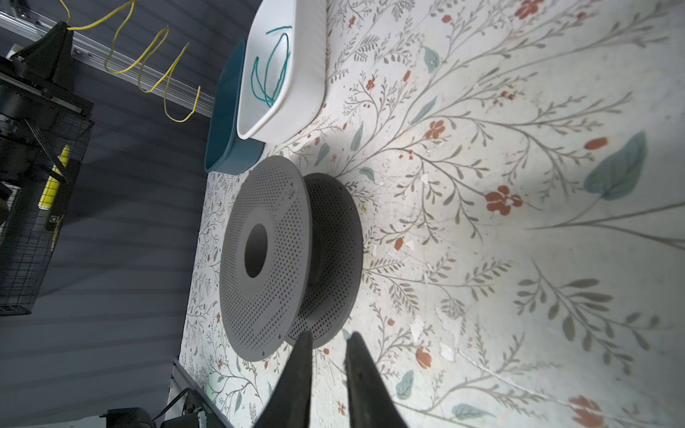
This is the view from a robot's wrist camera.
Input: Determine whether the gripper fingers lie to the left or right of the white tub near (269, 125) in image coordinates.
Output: Right.
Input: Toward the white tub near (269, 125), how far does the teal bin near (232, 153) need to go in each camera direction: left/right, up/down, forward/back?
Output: Right: 9.1 cm, up: 1.6 cm, back: 9.5 cm.
